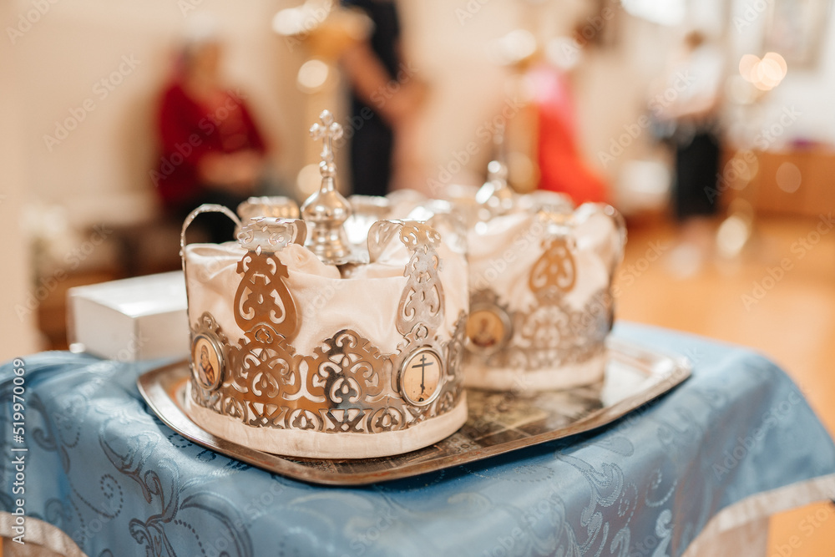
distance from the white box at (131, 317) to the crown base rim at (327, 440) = 0.277m
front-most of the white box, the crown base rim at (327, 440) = the crown base rim
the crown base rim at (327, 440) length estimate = 0.190m
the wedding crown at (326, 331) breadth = 0.199m
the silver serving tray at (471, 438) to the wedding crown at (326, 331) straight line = 0.145m
